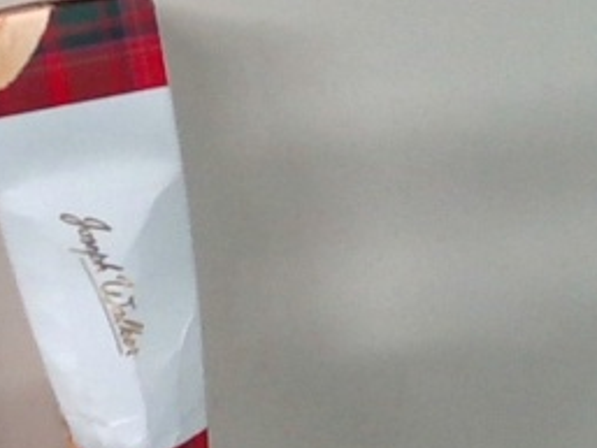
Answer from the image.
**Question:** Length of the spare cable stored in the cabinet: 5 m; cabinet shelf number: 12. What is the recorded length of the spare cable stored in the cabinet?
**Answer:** The recorded length of the spare cable is 5 m.

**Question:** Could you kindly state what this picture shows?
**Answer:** The picture shows part of a package with a white panel, red tartan-patterned areas and script-style lettering, at the left of a plain, blurry grey surface.

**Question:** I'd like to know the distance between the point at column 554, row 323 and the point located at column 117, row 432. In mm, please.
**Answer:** Around 144 mm.

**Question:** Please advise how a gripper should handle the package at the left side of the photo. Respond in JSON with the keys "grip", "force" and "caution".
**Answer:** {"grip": "hold by opposite sides", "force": "gentle", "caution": "avoid crushing or tearing the wrapping"}

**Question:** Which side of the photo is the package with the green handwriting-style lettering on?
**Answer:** The left, but its lettering is brownish gold.

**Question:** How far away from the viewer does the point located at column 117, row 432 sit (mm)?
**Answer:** Maybe 183 mm.

